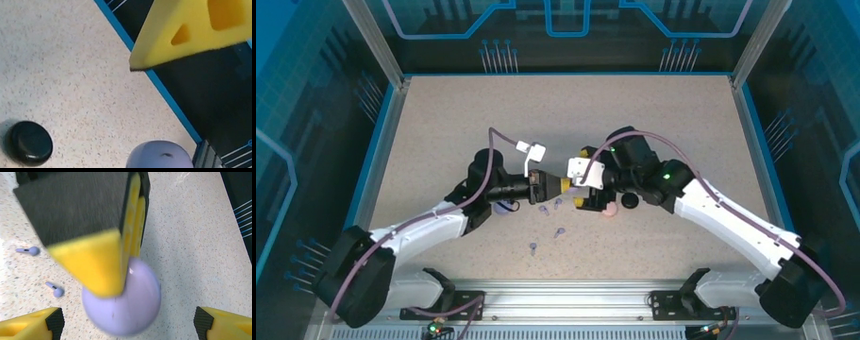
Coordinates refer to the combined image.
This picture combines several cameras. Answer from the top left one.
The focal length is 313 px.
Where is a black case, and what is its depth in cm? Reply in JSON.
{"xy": [31, 142], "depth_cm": 31.0}
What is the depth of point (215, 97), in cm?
71.1
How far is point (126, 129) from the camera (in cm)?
49.3
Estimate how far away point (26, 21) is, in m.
0.43
